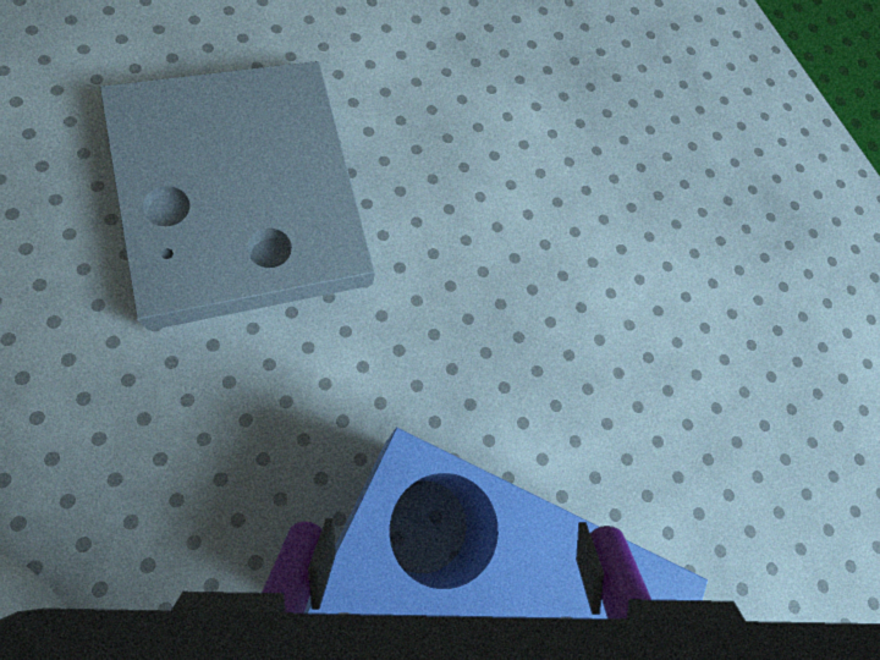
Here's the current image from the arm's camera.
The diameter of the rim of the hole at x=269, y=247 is 0.7 inches.
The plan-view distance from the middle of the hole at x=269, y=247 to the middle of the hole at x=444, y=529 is 5.4 inches.
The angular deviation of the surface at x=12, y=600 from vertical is 6°.
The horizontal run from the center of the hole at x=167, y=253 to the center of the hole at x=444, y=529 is 6.2 inches.
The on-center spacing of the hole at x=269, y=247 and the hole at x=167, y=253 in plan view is 1.7 inches.
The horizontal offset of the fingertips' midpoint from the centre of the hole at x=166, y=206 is 6.7 inches.
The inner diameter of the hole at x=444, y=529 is 1.5 inches.
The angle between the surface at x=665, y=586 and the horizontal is 0°.
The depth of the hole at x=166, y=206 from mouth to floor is 0.3 inches.
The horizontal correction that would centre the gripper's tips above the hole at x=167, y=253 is 6.0 inches.
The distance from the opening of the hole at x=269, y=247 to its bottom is 0.4 inches.
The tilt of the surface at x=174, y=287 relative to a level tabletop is 0°.
